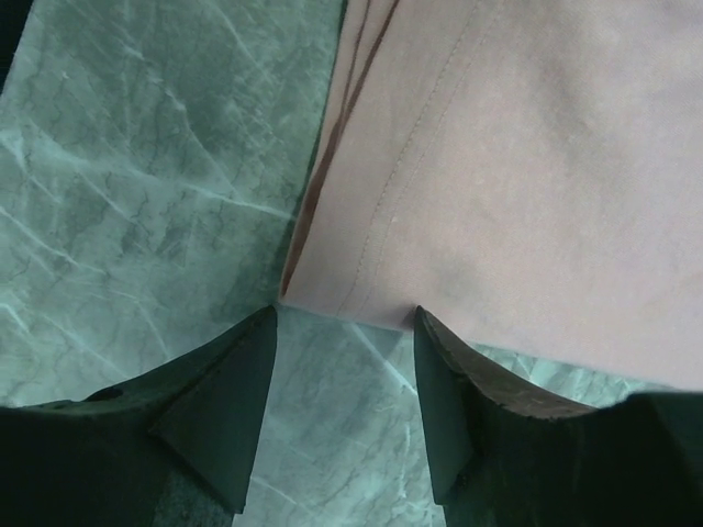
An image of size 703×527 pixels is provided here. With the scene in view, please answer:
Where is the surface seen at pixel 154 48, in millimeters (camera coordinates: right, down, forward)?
(-55, -56, 114)

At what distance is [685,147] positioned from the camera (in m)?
0.149

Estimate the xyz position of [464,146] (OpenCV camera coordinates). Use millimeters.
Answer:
(33, -36, 137)

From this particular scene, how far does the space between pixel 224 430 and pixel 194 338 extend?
6.7 cm

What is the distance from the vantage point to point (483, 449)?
0.063 m

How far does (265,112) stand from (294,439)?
127 mm

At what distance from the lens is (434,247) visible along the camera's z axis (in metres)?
0.149

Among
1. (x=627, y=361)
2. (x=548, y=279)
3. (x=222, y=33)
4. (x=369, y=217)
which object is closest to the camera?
(x=222, y=33)

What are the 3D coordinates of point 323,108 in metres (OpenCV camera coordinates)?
(-0.011, -0.045, 0.126)

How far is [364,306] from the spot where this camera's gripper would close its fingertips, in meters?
0.009

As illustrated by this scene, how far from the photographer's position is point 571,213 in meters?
0.153

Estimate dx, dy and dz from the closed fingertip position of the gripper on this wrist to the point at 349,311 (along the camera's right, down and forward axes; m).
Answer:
(0.002, -0.001, 0.005)

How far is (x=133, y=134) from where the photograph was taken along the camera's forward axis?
0.398 feet

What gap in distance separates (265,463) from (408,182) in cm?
12.9

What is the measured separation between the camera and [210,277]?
0.142 meters

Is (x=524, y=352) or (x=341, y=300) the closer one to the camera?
(x=341, y=300)

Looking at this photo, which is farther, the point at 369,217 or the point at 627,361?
the point at 627,361

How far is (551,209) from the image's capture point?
15.1 cm

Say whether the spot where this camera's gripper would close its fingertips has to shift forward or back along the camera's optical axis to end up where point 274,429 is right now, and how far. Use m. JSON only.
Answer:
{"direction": "forward", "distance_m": 0.023}

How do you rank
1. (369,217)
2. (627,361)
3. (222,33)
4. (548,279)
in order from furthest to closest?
(627,361)
(548,279)
(369,217)
(222,33)

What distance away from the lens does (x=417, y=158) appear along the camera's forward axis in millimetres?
136

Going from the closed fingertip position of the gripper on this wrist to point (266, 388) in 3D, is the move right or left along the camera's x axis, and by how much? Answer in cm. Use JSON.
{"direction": "left", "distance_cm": 2.2}

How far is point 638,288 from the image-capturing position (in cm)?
17.1

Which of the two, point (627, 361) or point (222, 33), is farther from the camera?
point (627, 361)

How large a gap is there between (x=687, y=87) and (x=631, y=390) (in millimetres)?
129

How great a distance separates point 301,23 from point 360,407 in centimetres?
13.8

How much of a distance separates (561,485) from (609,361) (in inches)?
6.51
